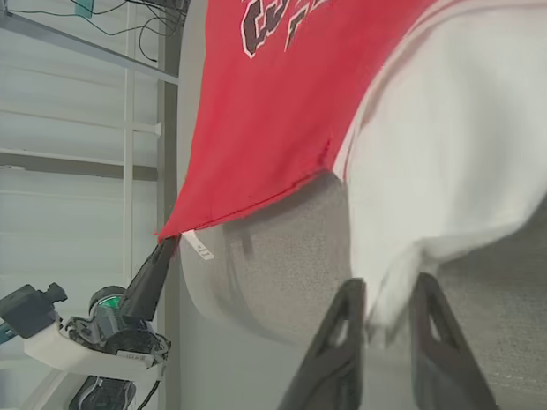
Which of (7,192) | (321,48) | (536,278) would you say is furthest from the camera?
(7,192)

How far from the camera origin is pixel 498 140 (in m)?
0.120

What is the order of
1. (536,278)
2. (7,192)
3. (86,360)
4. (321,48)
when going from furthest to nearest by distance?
(7,192)
(86,360)
(321,48)
(536,278)

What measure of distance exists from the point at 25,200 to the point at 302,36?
5.977 ft

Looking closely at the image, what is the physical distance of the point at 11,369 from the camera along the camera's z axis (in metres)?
1.709

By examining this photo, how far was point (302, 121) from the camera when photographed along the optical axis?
237mm

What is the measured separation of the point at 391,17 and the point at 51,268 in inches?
75.41

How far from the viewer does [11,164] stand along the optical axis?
1801mm

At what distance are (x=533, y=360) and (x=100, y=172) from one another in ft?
6.255

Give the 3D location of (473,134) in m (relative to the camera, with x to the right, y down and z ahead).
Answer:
(0.061, -0.022, 0.125)

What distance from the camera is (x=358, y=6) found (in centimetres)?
19.2

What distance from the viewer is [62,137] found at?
1848mm

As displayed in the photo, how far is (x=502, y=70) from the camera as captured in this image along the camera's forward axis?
11.7 cm

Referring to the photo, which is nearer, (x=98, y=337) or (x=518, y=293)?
(x=518, y=293)

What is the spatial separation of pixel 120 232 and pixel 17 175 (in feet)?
1.297

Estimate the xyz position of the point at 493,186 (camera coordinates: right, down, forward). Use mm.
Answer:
(67, -6, 123)

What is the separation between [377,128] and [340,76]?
5.3 cm

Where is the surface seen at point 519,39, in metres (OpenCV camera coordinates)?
(0.069, -0.048, 0.113)

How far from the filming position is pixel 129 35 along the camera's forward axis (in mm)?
1786

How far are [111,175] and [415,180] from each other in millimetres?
1881

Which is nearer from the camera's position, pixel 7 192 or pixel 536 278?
pixel 536 278

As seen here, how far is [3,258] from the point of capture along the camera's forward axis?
71.23 inches
